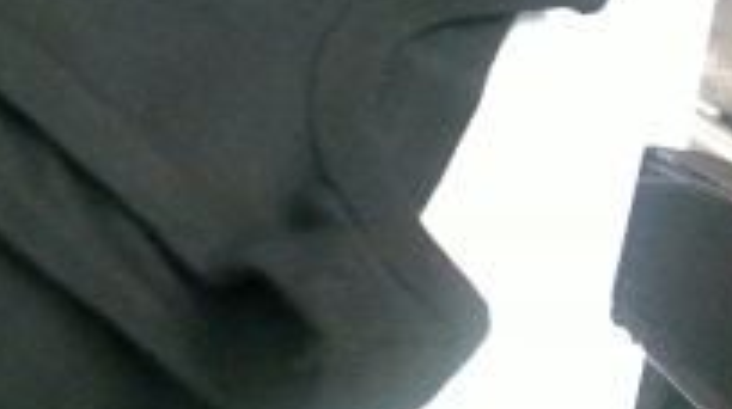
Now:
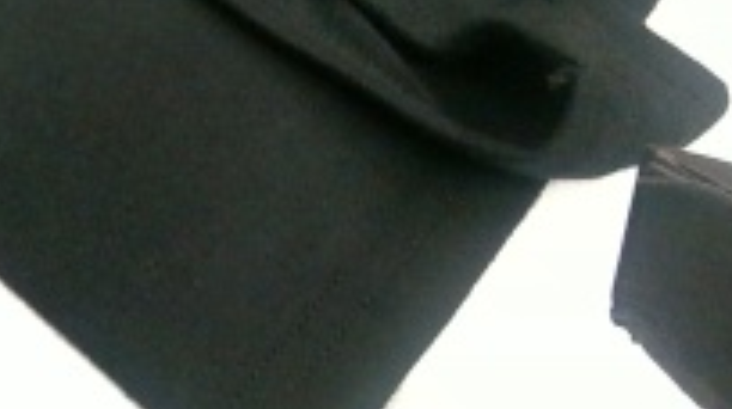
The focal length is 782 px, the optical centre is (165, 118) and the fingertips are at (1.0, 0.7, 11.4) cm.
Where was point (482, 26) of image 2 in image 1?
[243, 271]
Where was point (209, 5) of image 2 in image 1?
out of view
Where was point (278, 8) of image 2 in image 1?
[47, 226]
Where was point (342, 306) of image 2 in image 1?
out of view
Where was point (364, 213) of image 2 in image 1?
out of view
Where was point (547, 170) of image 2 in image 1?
out of view
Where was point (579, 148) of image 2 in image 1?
out of view
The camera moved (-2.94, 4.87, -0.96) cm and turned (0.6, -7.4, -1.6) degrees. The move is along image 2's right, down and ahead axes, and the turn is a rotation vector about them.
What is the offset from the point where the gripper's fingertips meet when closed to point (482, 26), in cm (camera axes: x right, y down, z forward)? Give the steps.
Match in image 1: (243, 271)
Lens distortion: small
Corrected for the turn = (243, 271) rotated by (-0.6, 7.4, 1.6) degrees = (343, 286)
Disparity in y = 286 − 26 = 260 px
Pixels from centre = 286 − 118 = 168 px
Depth = (focal length × move down − pixels from centre × move ahead) / disparity = (782 × 4.87 − 168 × (-0.96)) / 260 = (3808.34 − (-161.28)) / 260 = 3969.62 / 260 = 15.3 cm
Right of the camera = (x − centre x) × depth / focal length = (482 − 165) × 15.3 / 782 = 6.2 cm
Down from the camera = (y − centre y) × depth / focal length = (26 − 118) × 15.3 / 782 = -1.8 cm
Offset = (right, down, depth) − fingertips = (6.2, -1.8, 15.3) − (1.0, 0.7, 11.4) = (5.2, -2.5, 3.9) cm
Between the fingers? no
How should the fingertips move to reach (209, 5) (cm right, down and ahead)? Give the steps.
Match in image 1: out of view, so can't triangulate
Depth by eye ≈ 17.4 cm
Right of the camera = (x − centre x) × depth / focal length = (209 − 165) × 17.4 / 782 = 1.0 cm
Down from the camera = (y − centre y) × depth / focal length = (5 − 118) × 17.4 / 782 = -2.5 cm
Offset = (right, down, depth) − fingertips = (1.0, -2.5, 17.4) − (1.0, 0.7, 11.4) = (0.0, -3.2, 6.0) cm
Between the fingers? no
